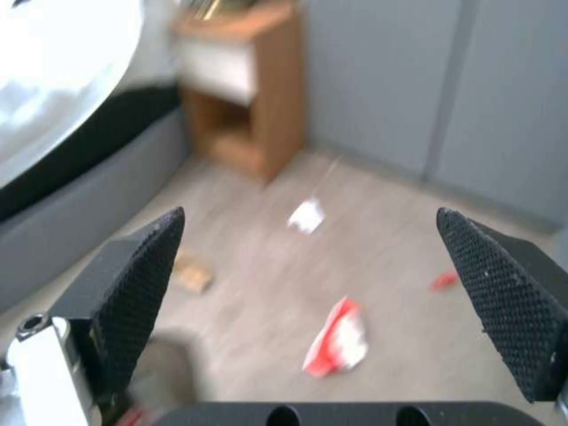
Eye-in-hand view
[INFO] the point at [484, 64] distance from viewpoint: 32.9 inches
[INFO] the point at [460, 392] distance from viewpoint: 26.5 inches
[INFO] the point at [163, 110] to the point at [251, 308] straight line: 29.6 inches
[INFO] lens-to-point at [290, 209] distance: 44.3 inches
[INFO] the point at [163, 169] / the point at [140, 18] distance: 17.4 inches
